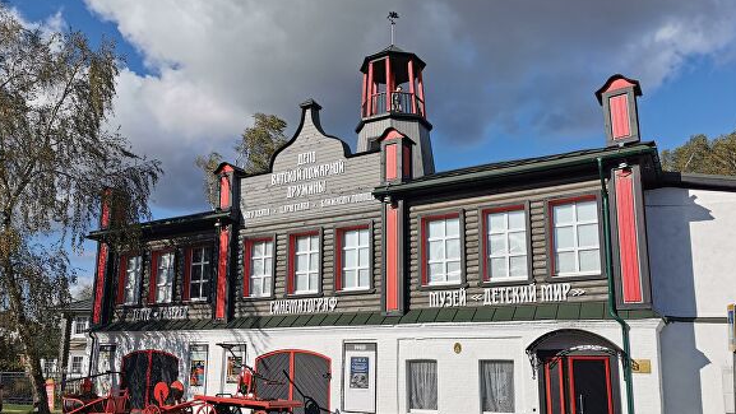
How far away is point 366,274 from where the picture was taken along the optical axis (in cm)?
1863

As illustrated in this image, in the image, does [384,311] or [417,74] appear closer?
[384,311]

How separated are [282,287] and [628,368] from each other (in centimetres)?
1025

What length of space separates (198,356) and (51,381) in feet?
19.1

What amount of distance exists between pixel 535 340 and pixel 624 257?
2.75m

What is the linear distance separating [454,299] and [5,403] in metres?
24.0

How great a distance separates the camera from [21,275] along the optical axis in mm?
19194

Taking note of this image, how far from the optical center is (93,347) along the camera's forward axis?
919 inches

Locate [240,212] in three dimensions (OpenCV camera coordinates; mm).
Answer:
(-4208, 168, 21412)

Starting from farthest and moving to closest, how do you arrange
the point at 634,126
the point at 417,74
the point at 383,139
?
1. the point at 417,74
2. the point at 383,139
3. the point at 634,126

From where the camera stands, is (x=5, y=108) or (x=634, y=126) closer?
(x=634, y=126)

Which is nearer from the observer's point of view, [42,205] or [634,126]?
[634,126]

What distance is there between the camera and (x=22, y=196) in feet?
65.3

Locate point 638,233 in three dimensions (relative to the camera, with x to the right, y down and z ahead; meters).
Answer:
(6.08, 0.60, 14.54)

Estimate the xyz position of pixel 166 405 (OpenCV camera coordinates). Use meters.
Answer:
(-5.99, 5.91, 19.30)

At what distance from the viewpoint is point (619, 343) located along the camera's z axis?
554 inches

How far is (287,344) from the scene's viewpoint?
18.8 meters

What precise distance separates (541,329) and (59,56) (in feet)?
56.2

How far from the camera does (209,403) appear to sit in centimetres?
1695

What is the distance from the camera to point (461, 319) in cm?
1610

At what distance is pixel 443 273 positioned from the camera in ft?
56.6

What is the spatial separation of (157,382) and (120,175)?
7024 mm

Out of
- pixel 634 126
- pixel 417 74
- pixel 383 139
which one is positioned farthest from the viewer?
pixel 417 74
